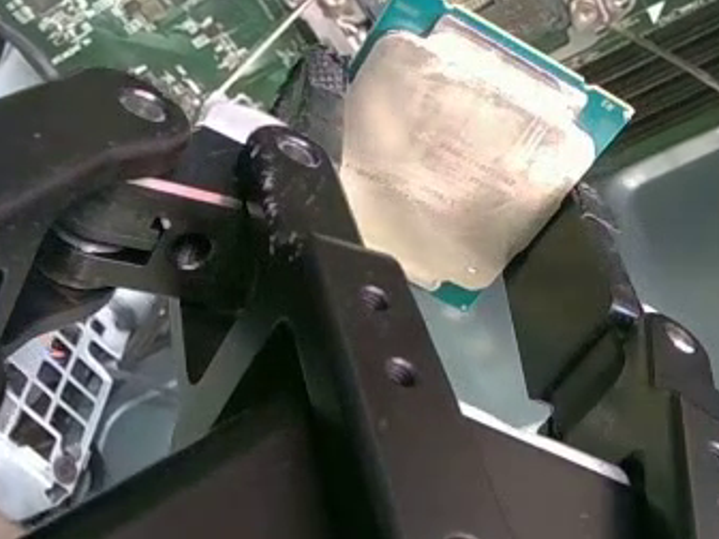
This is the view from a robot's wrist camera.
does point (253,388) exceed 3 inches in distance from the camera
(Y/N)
Y
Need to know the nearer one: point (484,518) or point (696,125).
Point (484,518) is closest.
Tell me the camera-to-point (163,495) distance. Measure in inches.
It's about 2.6 inches away.
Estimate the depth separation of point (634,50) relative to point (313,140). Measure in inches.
6.4 inches farther.
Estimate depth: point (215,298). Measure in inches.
Maybe 4.4 inches.
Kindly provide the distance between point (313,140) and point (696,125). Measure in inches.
Close to 8.9 inches.
